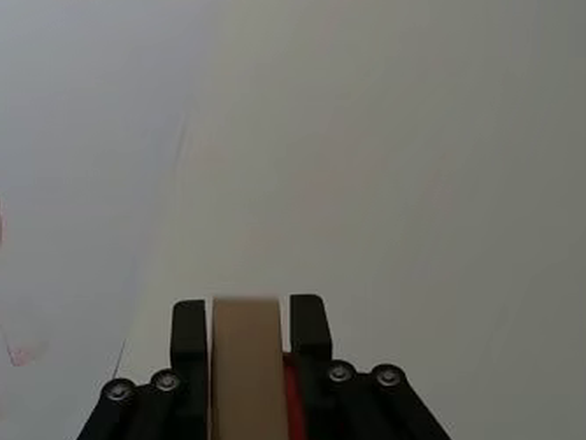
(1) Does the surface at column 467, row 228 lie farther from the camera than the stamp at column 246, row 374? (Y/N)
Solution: Y.
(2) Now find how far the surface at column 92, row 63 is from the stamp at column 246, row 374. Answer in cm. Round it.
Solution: 21 centimeters.
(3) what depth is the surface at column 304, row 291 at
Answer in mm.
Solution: 246 millimeters.
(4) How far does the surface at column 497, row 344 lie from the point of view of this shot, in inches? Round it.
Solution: 9 inches.
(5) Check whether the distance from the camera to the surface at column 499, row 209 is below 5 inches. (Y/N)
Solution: N.
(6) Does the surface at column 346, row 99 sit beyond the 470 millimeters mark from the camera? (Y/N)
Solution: N.
